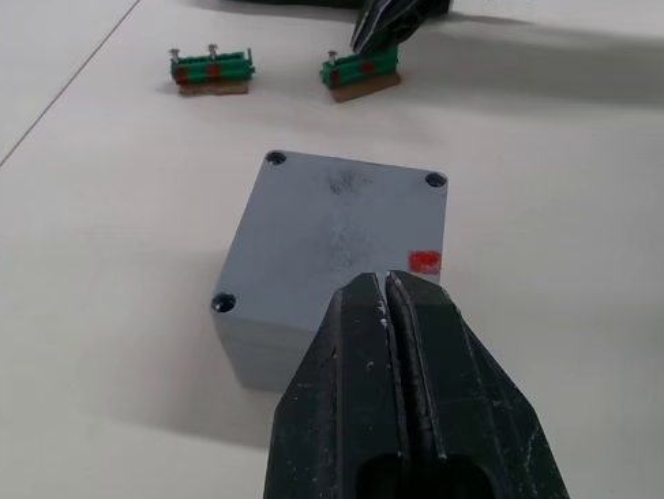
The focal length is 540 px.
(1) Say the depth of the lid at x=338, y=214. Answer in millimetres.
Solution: 194
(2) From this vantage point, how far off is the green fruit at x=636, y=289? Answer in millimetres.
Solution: Not visible.
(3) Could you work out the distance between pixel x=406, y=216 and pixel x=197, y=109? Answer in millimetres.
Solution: 175
